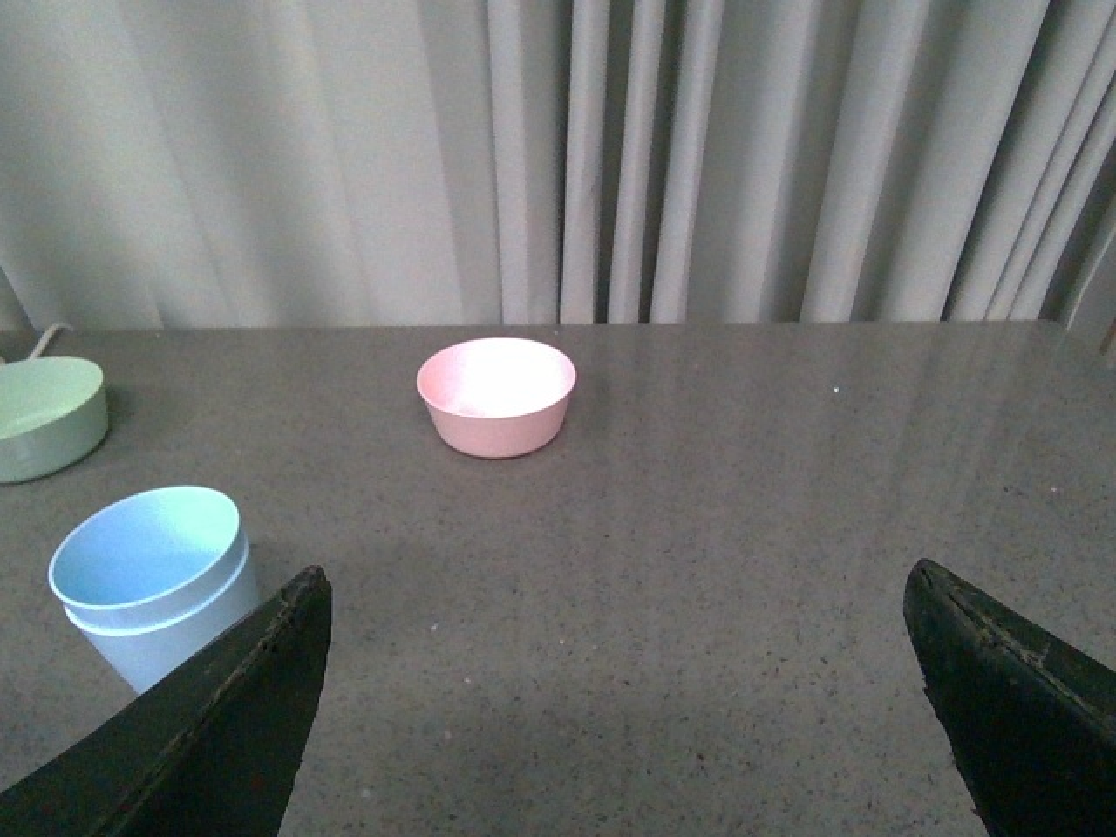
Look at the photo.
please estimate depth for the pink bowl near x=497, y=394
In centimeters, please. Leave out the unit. 57.7
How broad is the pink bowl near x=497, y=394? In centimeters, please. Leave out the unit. 11.3
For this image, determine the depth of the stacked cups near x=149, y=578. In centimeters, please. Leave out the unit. 34.3
